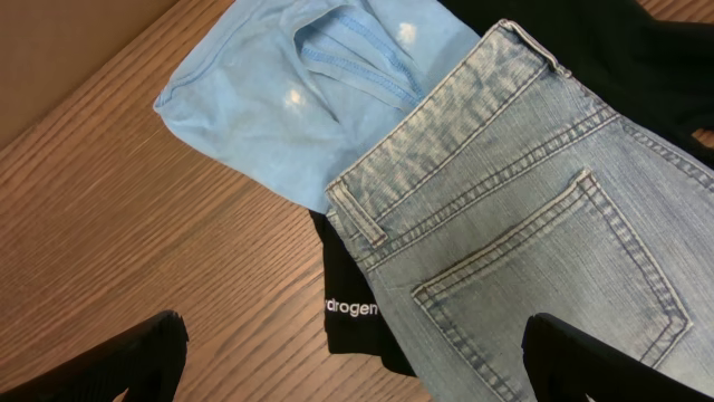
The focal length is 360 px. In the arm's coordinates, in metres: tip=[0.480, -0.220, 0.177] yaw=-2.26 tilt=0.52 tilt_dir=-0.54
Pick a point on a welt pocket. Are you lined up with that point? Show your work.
Welt pocket: pixel (569, 267)
Where the gripper would land: (373, 271)
Gap right in the image ≈ 0.120 m
Gap up in the image ≈ 0.005 m
Image right, in the arm's axes = (cos(yaw), sin(yaw)) = (cos(-2.26), sin(-2.26)) = (-0.636, -0.772)
Image up, in the arm's axes = (-sin(yaw), cos(yaw)) = (0.772, -0.636)
Move = gap right × image right + gap up × image up = 0.120 × (-0.636, -0.772) + 0.005 × (0.772, -0.636) = (-0.072, -0.096) m
Goal = tip + move = (0.480, -0.220) + (-0.072, -0.096) = (0.408, -0.316) m
Length of the move = √((-0.072)² + (-0.096)²) = 0.120 m
Lined up (within 0.02 m)? 0.120 ≥ 0.02, so no
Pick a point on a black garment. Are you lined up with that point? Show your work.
Black garment: pixel (638, 57)
Where the gripper would land: (373, 271)
Gap right in the image ≈ 0.183 m
Gap up in the image ≈ 0.148 m
Image right, in the arm's axes = (cos(yaw), sin(yaw)) = (cos(-2.26), sin(-2.26)) = (-0.636, -0.772)
Image up, in the arm's axes = (-sin(yaw), cos(yaw)) = (0.772, -0.636)
Move = gap right × image right + gap up × image up = 0.183 × (-0.636, -0.772) + 0.148 × (0.772, -0.636) = (-0.002, -0.235) m
Goal = tip + move = (0.480, -0.220) + (-0.002, -0.235) = (0.478, -0.455) m
Length of the move = √((-0.002)² + (-0.235)²) = 0.235 m
Lined up (within 0.02 m)? 0.235 ≥ 0.02, so no
